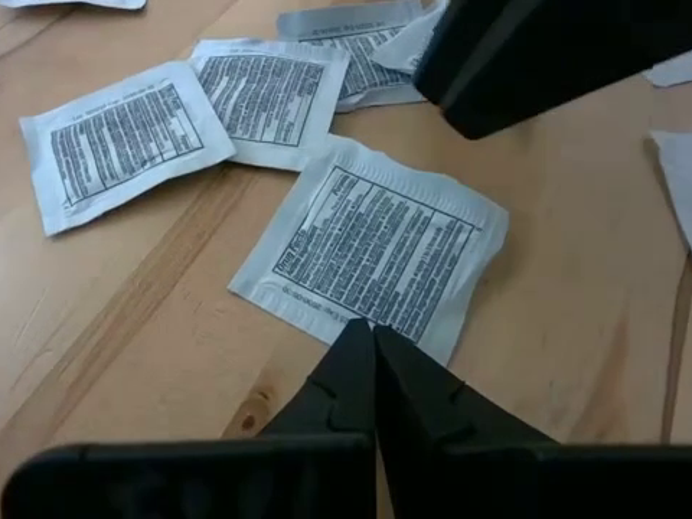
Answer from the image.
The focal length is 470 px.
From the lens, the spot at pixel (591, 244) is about 12.9 cm away.
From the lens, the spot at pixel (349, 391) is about 7.2 cm away.
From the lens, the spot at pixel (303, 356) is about 11.2 cm away.
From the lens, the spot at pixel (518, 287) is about 12.2 cm away.
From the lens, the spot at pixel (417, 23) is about 16.6 cm away.
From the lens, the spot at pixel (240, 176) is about 13.7 cm away.
